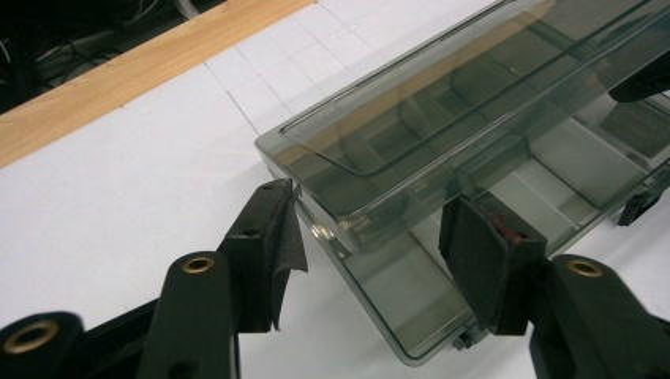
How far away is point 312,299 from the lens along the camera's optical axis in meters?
0.196

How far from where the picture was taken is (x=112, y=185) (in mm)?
252

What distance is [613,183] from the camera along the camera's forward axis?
183 millimetres

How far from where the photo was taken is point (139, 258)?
221mm

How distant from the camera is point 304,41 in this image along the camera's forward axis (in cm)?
30.4

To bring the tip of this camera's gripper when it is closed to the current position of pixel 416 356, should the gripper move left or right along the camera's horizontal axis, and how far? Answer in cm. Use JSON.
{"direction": "right", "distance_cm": 2.3}

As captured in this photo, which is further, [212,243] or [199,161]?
[199,161]

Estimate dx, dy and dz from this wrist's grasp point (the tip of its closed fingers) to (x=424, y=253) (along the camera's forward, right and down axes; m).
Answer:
(0.086, 0.042, 0.030)

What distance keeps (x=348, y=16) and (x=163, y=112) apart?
184mm

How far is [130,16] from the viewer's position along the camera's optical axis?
147.7 cm

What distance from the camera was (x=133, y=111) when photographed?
0.288 meters

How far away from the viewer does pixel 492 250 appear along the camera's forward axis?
0.078m

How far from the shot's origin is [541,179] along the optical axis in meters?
0.213

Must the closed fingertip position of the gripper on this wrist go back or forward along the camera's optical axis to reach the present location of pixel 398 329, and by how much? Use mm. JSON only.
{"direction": "forward", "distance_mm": 68}

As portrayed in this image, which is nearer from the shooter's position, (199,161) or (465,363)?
(465,363)

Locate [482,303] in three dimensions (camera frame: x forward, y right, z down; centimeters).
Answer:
(8.2, 3.5, 2.7)

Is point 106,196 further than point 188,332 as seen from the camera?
Yes

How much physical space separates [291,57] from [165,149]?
0.129 meters

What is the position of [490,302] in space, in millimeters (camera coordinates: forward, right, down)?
(78, 36, 26)

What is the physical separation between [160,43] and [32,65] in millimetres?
1552

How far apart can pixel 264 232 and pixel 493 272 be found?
52 millimetres

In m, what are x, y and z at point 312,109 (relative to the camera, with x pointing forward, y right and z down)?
(0.211, -0.014, -0.049)

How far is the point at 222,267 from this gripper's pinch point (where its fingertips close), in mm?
56

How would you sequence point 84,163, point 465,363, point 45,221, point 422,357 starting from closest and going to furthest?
point 422,357 < point 465,363 < point 45,221 < point 84,163

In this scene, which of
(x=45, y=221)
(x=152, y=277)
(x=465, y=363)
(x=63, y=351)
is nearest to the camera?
(x=63, y=351)

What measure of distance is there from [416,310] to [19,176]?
0.312 meters

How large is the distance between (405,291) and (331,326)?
4.5 centimetres
